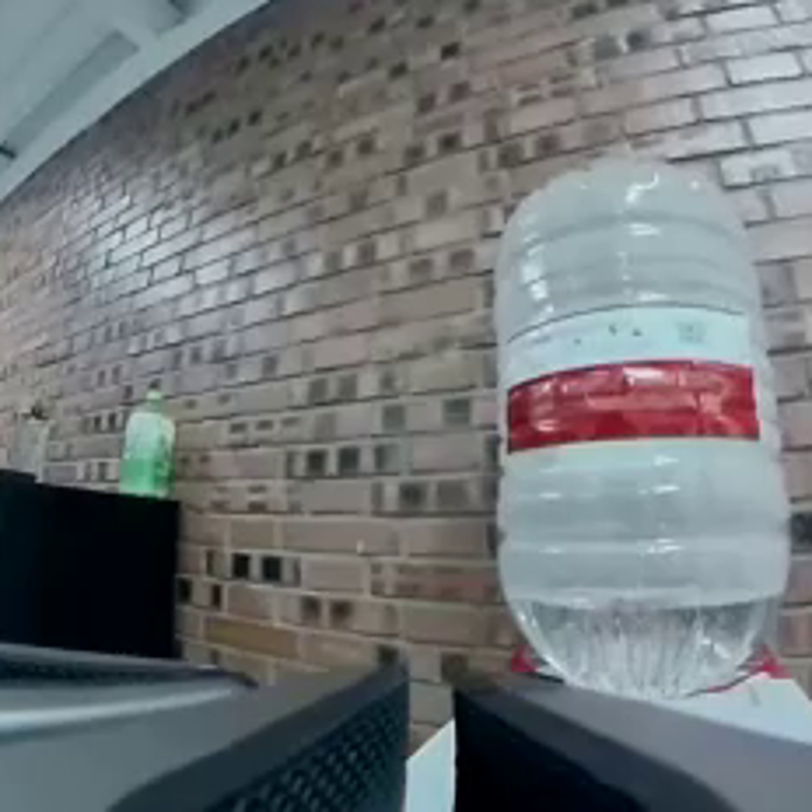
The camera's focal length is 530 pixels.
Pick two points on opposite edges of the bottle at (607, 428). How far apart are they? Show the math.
Real span ≈ 20.6 cm
Opposite edges: (505, 434), (774, 420)
Apparent span = √((774 - 505)² + (434 - 420)²) = 269 px
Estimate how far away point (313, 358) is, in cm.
88.7
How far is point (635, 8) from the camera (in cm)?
73.8
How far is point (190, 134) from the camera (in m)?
1.243
